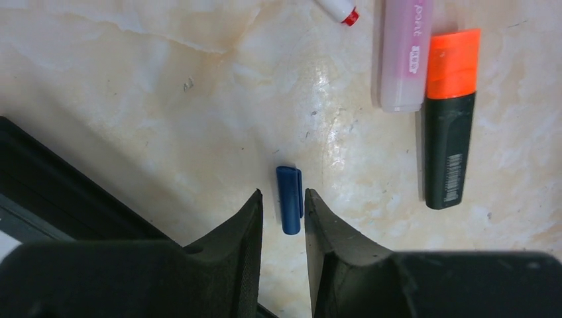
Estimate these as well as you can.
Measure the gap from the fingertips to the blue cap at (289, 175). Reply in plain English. 0.012 m.
